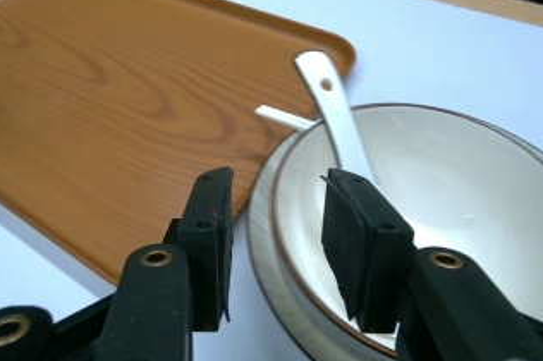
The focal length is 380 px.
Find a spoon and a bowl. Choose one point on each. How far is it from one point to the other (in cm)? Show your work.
Spoon: pixel (334, 109), depth: about 16.6 cm
Bowl: pixel (469, 193), depth: about 17.4 cm
Difference in the image plane: about 7.6 cm
Depth difference = 17.4 - 16.6 = 0.8 cm
Distance = sqrt(difference in the image plane^2 + depth difference^2) = sqrt(7.6^2 + 0.8^2) = 7.6 cm
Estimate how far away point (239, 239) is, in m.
0.21
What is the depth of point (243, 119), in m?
0.27
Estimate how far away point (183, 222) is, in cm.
7.8
